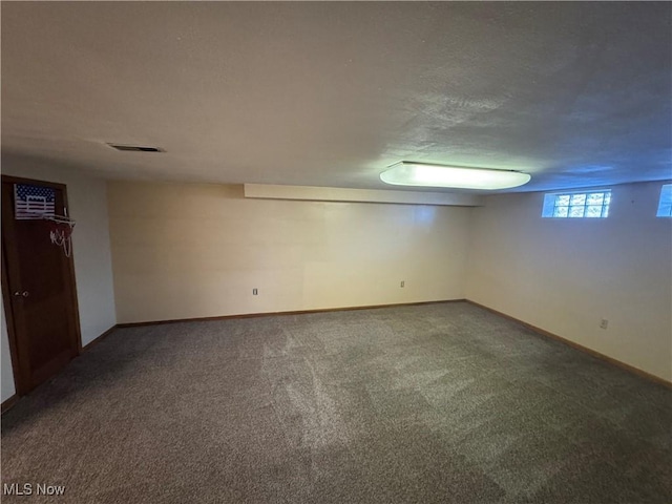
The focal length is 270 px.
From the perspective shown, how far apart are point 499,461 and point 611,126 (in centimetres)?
218

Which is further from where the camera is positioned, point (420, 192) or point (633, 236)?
point (420, 192)

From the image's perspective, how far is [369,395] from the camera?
2617 mm

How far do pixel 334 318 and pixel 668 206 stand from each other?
14.0 ft

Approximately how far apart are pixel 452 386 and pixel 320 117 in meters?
2.82

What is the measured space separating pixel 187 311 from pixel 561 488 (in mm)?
4591

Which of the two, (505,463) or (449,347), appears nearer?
(505,463)

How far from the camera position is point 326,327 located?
4.21 m

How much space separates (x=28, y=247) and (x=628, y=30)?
13.4ft

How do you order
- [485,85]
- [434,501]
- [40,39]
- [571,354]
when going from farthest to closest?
[571,354], [434,501], [485,85], [40,39]

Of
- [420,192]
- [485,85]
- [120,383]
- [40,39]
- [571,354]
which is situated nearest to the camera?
[40,39]

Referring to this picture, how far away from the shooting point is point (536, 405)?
8.21ft

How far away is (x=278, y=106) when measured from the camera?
1.13 meters

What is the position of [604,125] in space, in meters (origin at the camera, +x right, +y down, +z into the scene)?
(1.25, -0.59, 1.26)

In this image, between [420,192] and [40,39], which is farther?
[420,192]

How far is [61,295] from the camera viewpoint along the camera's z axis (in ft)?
9.65

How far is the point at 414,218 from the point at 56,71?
4.89 meters

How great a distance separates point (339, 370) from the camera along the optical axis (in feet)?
9.97

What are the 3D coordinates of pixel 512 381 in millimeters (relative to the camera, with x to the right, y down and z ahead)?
(1873, 1373, 2875)

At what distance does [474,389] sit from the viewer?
2744 mm

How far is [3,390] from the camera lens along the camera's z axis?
2.27m

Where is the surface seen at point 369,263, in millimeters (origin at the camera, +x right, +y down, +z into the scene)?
(610, 203, 5012)

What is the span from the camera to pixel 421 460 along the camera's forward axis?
1921mm
